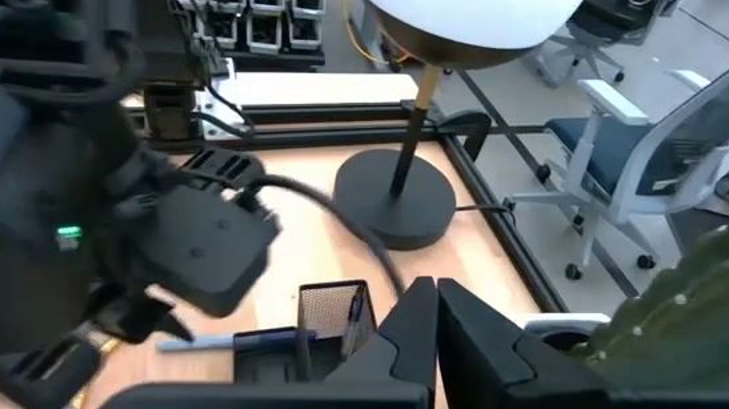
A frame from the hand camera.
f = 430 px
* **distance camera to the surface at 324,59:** 87in
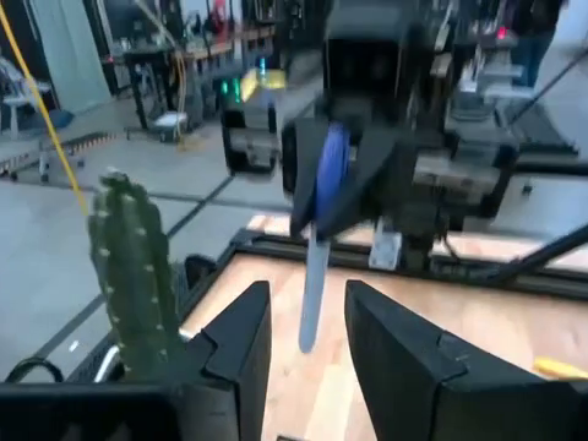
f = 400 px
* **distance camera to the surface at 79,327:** 74in
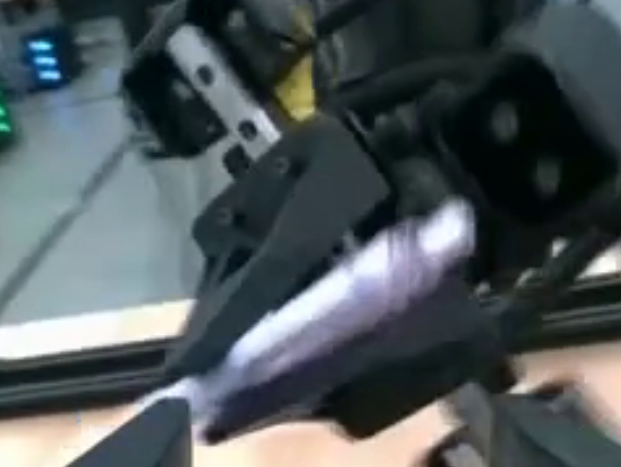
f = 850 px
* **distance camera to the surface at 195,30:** 10in
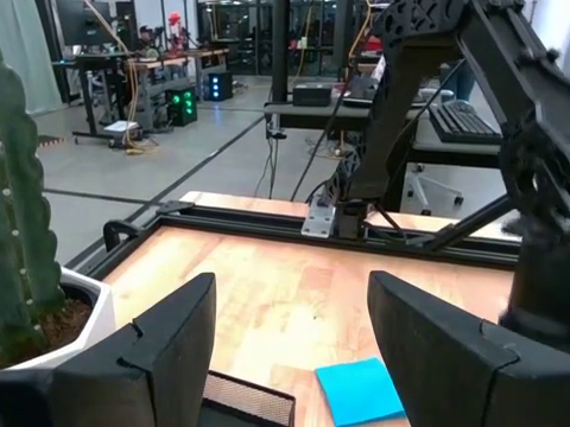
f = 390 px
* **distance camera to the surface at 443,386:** 3in
